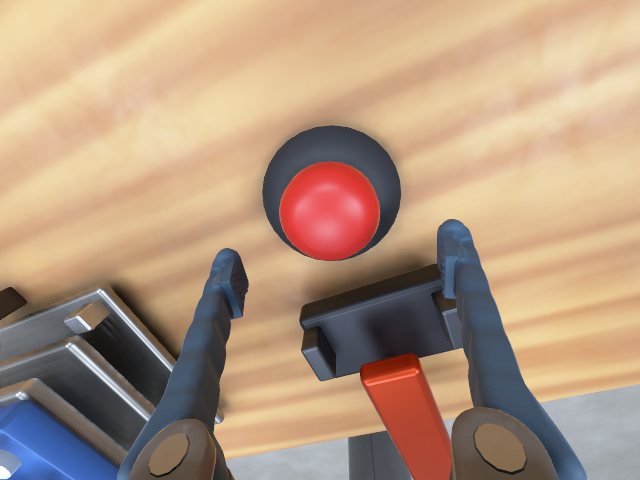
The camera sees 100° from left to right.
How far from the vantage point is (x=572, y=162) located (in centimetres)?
19.6

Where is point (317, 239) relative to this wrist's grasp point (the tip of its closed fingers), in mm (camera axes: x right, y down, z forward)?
(-12, -10, -4)

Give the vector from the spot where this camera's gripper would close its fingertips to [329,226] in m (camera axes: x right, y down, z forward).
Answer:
(-0.005, -0.019, -0.008)

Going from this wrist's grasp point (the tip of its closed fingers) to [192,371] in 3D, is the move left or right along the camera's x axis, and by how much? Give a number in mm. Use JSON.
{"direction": "left", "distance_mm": 55}

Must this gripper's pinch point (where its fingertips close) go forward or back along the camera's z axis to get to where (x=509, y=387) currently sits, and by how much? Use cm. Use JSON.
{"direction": "back", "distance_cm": 10.7}

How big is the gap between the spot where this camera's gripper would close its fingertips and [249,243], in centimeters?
10.0

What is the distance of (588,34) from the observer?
0.165 metres

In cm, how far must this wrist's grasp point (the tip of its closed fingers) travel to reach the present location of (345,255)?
0.8

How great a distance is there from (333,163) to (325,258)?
0.207ft

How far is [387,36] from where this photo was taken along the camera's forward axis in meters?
0.171

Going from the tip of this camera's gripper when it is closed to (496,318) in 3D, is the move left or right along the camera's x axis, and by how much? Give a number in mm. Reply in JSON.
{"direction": "right", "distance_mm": 50}

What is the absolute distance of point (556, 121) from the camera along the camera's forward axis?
186 millimetres

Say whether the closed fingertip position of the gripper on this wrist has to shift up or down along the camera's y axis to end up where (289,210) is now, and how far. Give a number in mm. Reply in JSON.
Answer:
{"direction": "up", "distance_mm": 29}

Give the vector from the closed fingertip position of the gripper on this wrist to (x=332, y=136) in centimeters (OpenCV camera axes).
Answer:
(-0.2, -8.1, 0.5)

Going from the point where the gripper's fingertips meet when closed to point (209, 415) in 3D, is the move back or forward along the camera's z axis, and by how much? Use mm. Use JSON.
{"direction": "back", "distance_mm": 85}

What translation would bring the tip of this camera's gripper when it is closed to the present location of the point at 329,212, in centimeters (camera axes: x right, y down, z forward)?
(-0.5, -2.7, -1.2)

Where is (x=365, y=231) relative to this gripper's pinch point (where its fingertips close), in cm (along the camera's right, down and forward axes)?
(1.8, -1.6, -0.5)

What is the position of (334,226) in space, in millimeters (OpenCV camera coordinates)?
(9, -8, 168)

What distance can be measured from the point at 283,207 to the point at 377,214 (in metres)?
0.061

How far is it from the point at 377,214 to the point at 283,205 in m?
0.061
